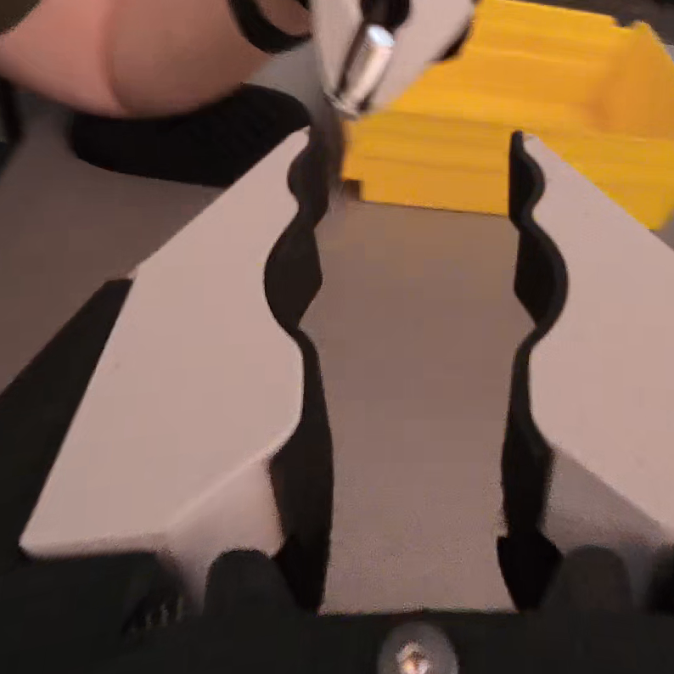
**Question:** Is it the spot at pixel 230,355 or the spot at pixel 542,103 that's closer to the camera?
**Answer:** Pretty sure it's the spot at pixel 230,355.

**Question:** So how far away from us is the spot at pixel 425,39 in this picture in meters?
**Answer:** I'd say 0.229 metres.

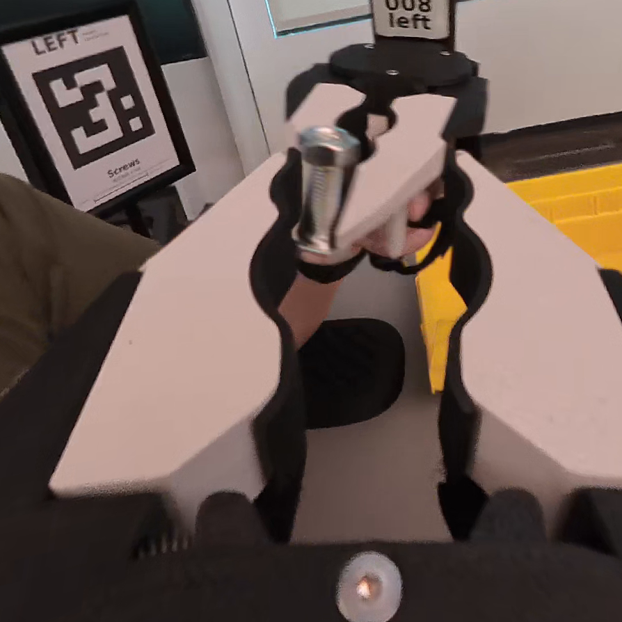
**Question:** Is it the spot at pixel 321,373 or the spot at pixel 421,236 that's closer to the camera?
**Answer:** Pretty sure it's the spot at pixel 421,236.

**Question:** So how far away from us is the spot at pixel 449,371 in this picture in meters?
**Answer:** I'd say 0.079 metres.

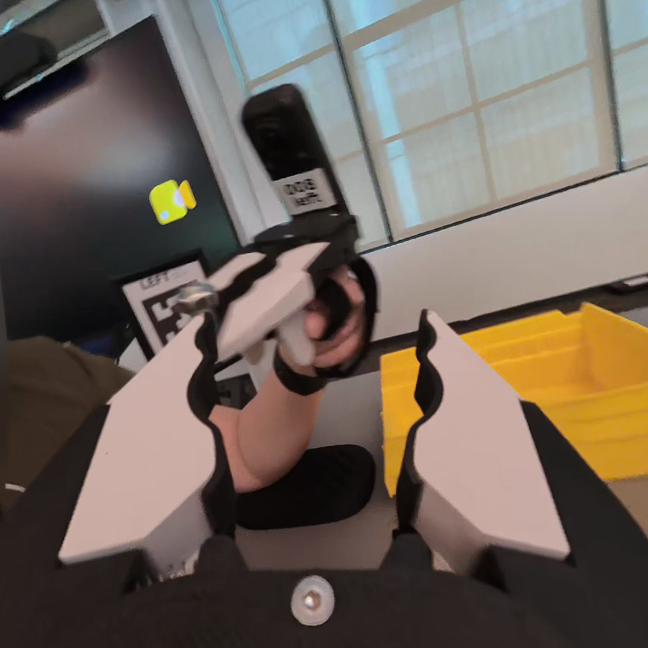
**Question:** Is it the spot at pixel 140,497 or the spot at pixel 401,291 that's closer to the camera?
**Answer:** Pretty sure it's the spot at pixel 140,497.

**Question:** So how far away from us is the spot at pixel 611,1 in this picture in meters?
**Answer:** I'd say 2.351 metres.

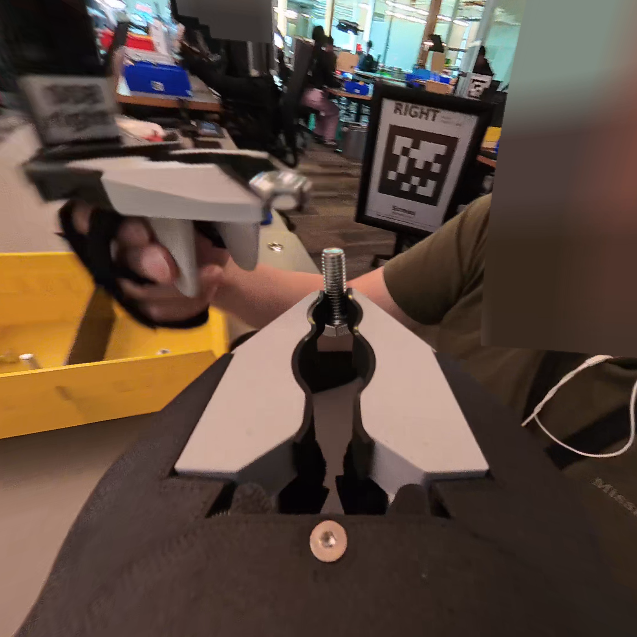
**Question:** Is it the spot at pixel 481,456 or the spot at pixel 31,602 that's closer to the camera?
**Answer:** Pretty sure it's the spot at pixel 481,456.

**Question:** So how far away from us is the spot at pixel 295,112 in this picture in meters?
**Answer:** I'd say 2.002 metres.

